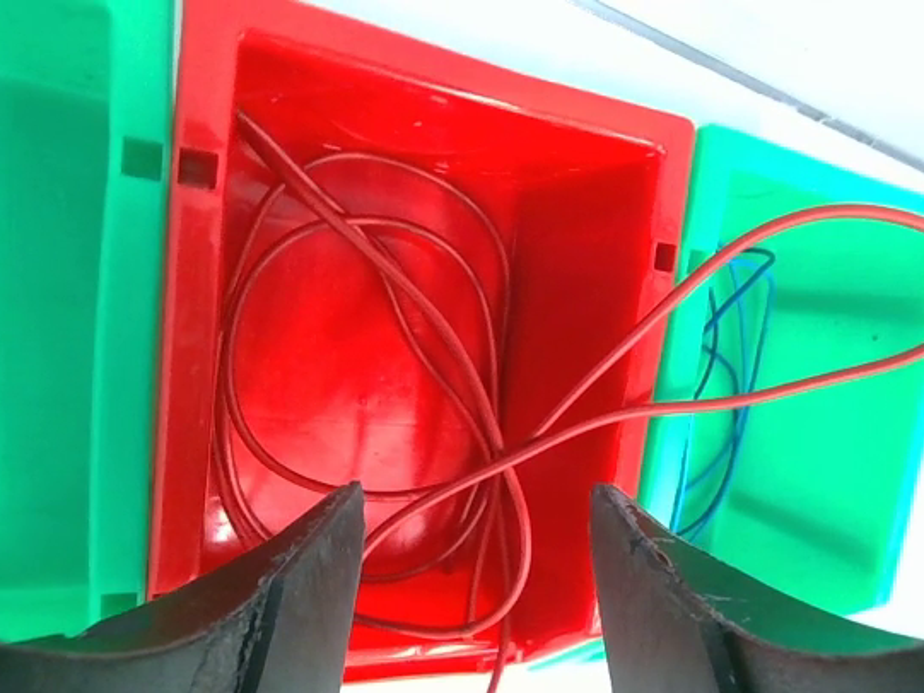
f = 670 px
Ignoring sideways offset, the open-topped red plastic bin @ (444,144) is ahead of the fingertips along the gripper's pointing direction by 94 mm.
Centering the tool tip on the open-topped red plastic bin calls for a sideways translation of 8 mm to the left.
